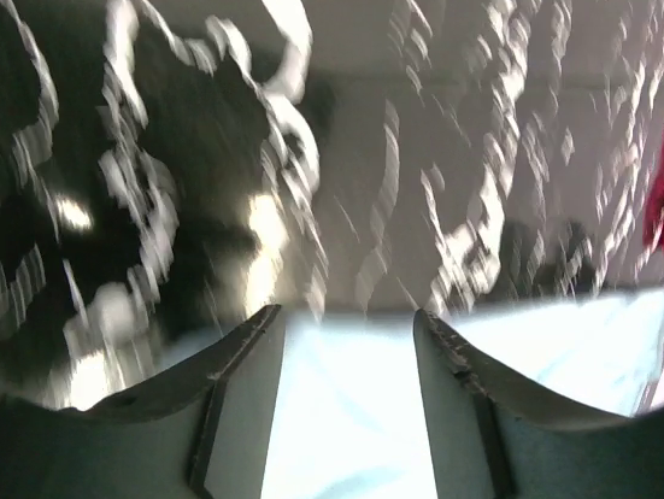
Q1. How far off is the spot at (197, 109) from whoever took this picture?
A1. Approx. 132 mm

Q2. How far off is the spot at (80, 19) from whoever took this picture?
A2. Approx. 110 mm

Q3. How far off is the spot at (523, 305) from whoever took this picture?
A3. Approx. 301 mm

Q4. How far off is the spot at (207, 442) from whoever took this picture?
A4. Approx. 74 mm

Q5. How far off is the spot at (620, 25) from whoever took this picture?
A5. Approx. 283 mm

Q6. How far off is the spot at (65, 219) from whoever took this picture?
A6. Approx. 119 mm

